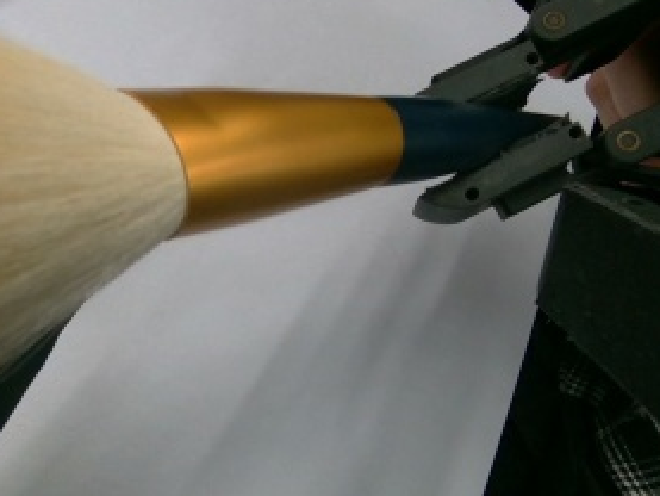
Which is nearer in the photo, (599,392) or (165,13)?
(165,13)

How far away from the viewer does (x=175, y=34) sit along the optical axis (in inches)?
9.28

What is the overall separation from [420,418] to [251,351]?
81 millimetres

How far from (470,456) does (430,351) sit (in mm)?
47

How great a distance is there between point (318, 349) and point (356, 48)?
188 millimetres

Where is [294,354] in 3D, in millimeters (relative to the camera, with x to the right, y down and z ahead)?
(-14, 41, 201)

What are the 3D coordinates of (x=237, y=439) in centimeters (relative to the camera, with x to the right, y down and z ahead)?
(-3.2, 6.7, 17.6)

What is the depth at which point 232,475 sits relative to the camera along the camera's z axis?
0.559ft

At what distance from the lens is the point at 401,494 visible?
0.664ft

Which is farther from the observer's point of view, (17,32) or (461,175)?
(17,32)

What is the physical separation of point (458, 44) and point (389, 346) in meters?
0.250

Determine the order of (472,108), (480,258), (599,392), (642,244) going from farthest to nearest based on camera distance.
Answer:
(599,392)
(480,258)
(472,108)
(642,244)

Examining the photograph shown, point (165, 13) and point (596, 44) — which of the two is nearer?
point (596, 44)

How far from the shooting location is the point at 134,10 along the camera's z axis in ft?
0.751

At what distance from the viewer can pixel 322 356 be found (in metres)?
0.208

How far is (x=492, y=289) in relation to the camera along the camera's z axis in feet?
0.920

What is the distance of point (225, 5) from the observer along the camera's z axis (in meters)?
0.263

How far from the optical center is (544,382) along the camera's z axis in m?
0.312

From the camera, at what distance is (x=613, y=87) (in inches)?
6.70

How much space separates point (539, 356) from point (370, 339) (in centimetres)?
14.3

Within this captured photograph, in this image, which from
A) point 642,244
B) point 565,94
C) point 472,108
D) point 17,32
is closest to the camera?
point 642,244

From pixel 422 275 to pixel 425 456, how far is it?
83 mm

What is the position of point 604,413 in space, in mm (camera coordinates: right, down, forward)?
(157, 96, 312)
